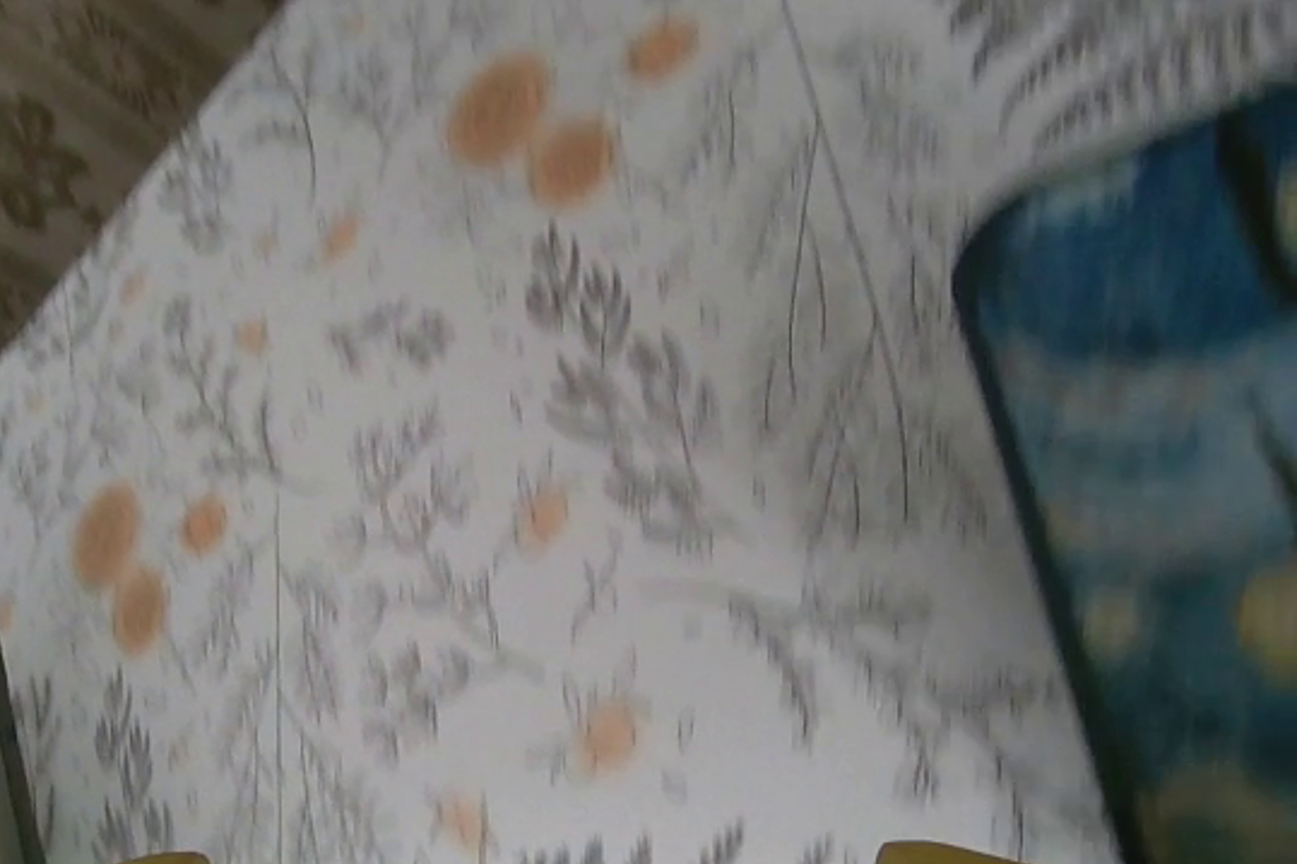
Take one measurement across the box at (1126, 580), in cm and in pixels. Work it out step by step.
True size ≈ 8.3 cm
Edge pixels: (1126, 152), (1126, 860)
Size in the image = 860 - 152 = 708 px
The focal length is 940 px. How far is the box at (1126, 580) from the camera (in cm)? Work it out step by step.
Distance from the camera = focal length · true size / size in the image = 940 · 8.3 / 708 = 11.0 cm
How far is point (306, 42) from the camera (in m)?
0.361
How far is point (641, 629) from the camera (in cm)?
21.6
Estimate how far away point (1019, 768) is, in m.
0.168
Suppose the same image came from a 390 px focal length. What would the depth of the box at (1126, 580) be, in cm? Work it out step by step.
Distance from the camera = focal length · true size / size in the image = 390 · 8.3 / 708 = 4.6 cm
